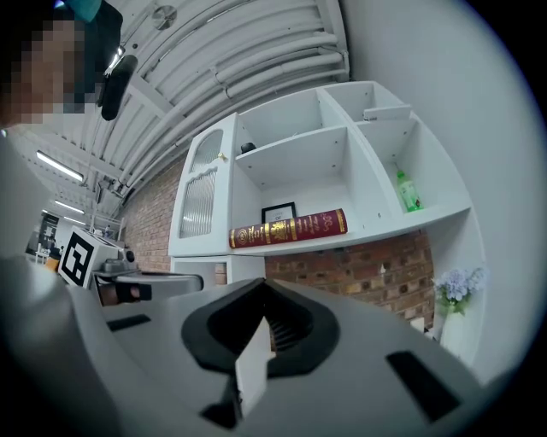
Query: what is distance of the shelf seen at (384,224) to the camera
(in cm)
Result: Looks like 21.8 centimetres.
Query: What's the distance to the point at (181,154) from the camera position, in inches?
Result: The point at (181,154) sits about 54.0 inches away.
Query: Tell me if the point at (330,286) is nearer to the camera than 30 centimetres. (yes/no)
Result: no
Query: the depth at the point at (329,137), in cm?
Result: The point at (329,137) sits about 35.5 centimetres away.
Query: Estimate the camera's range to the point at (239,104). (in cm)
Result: Somewhere near 94.2 centimetres.
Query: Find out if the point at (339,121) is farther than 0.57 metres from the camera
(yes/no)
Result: no
